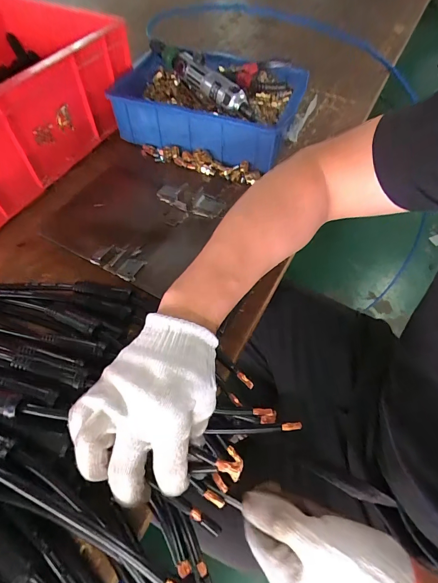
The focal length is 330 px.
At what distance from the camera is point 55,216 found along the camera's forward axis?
0.48 meters

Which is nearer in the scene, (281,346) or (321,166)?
(321,166)

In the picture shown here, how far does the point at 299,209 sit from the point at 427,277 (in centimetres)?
122.1

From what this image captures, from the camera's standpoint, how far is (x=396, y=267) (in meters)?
1.27

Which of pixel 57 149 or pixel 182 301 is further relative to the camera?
pixel 57 149

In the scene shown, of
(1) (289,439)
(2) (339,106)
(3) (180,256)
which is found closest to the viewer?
(3) (180,256)

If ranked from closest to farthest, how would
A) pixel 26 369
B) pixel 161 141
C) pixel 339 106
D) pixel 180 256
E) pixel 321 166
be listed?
pixel 26 369
pixel 321 166
pixel 180 256
pixel 161 141
pixel 339 106

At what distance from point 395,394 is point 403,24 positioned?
908 millimetres

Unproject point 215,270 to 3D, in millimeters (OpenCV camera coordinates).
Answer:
(-3, -21, 319)

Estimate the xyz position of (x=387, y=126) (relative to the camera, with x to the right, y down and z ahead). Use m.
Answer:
(0.165, -0.162, 0.320)

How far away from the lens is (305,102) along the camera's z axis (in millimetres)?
596

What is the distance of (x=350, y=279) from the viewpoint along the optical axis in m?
1.27

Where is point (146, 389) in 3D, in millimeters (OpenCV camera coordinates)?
(-57, 77, 256)

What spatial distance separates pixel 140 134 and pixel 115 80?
0.12m

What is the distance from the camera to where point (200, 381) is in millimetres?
276

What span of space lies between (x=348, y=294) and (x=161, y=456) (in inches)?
46.25

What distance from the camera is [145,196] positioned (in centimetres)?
49.9

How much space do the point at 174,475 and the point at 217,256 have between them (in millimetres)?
196

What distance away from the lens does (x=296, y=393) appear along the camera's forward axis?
53.9cm

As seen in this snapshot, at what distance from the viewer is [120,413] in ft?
0.83

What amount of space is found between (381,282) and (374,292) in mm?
47

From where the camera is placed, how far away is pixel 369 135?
35.0 cm

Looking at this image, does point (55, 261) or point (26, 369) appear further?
point (55, 261)
